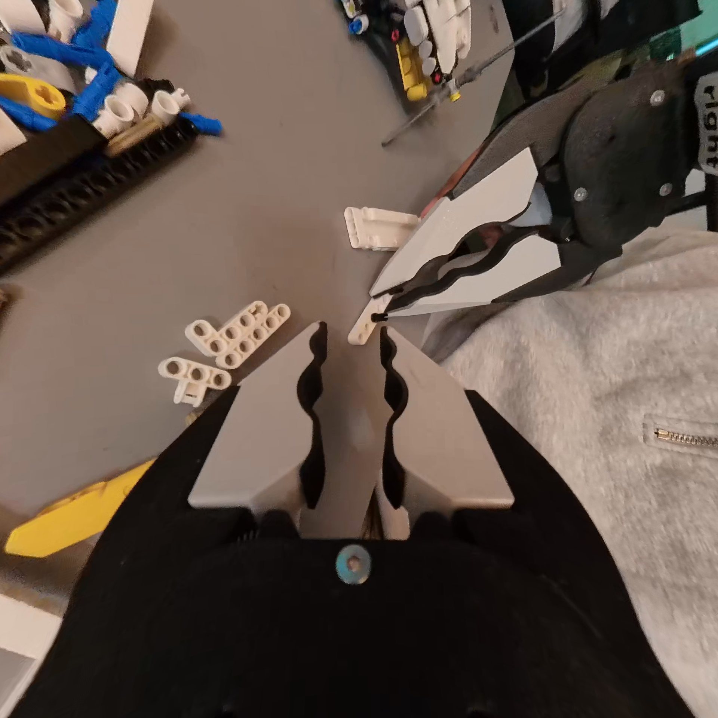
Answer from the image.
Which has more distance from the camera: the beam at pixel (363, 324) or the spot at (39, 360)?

beam at pixel (363, 324)

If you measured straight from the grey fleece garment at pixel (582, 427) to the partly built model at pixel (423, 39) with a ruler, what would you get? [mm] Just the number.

277

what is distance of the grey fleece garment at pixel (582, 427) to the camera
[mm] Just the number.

223

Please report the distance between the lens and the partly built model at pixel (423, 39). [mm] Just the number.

181

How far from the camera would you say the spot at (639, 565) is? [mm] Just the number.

178

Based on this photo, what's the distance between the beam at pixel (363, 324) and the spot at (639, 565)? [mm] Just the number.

216

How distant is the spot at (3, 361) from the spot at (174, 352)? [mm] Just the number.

41

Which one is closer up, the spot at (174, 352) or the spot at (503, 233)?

spot at (174, 352)

